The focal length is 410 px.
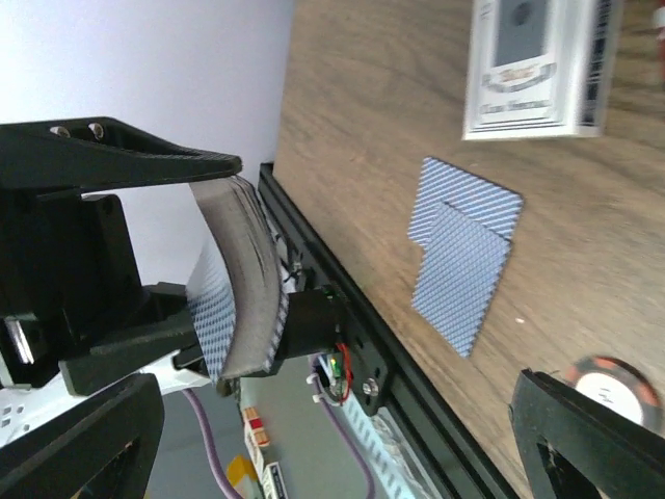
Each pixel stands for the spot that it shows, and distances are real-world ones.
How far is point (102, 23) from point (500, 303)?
0.505 metres

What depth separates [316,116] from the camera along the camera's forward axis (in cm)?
43.4

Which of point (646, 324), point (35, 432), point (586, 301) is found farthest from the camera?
point (586, 301)

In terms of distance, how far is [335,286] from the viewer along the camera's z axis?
15.91 inches

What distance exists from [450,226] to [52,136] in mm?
216

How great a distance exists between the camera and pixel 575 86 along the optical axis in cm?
16.7

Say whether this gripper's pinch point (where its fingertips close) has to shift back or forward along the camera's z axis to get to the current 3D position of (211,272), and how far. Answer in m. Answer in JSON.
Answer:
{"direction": "forward", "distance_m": 0.041}

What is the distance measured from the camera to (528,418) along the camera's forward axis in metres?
0.088

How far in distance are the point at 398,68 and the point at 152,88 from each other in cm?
35.1

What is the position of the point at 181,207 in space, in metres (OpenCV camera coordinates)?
(-0.226, -0.064, 0.612)

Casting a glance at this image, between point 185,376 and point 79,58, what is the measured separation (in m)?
0.387

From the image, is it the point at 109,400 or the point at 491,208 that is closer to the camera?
the point at 109,400

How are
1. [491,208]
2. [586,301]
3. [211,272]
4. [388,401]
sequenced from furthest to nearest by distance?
[388,401] > [491,208] > [586,301] > [211,272]

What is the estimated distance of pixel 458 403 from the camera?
0.889 ft

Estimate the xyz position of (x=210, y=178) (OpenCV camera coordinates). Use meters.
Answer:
(-0.043, -0.026, 0.147)

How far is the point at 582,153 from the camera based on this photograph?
0.184 meters

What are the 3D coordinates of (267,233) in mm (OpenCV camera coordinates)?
(-19, -5, 122)

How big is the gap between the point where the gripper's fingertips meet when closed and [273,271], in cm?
4.4

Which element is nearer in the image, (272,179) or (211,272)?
(211,272)

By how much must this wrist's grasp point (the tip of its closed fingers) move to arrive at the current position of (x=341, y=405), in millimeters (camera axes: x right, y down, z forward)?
(9, 113, 286)

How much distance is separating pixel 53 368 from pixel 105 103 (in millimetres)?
432

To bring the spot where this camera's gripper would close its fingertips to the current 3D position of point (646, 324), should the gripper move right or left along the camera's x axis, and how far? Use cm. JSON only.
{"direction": "right", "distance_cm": 12.9}

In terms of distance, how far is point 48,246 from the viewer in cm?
15.3

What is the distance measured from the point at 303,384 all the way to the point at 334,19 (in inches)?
16.52

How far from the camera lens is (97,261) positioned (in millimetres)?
183

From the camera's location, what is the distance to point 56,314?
161 mm

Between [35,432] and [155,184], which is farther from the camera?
[155,184]
